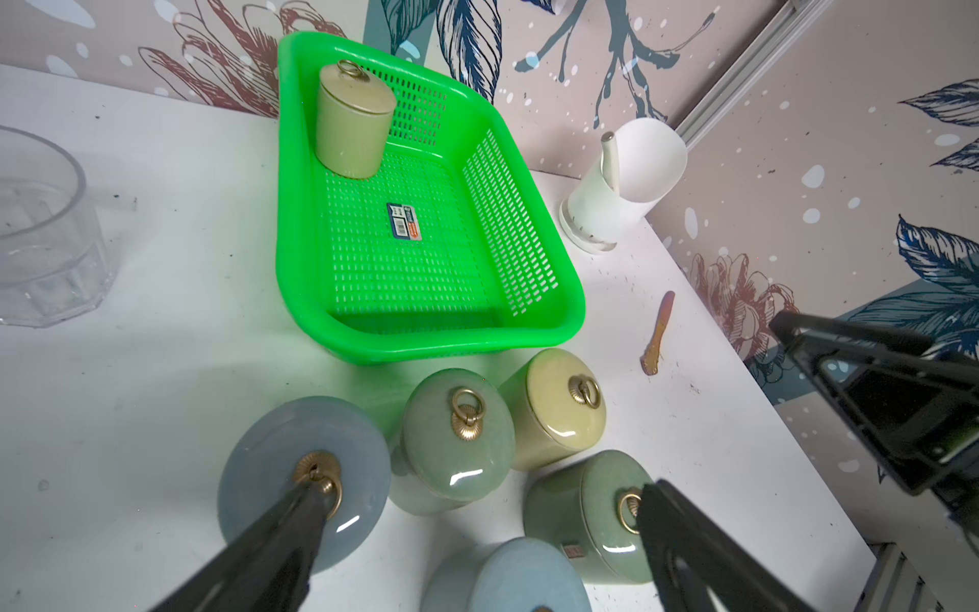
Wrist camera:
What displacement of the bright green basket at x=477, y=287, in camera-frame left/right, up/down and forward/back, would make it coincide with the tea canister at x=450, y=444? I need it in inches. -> 0.5in to the left, 3.8in down, 8.0in back
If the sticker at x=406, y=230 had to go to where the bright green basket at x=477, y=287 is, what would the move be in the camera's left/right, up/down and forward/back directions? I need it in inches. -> 3.3in to the right, 2.5in down, 0.1in forward
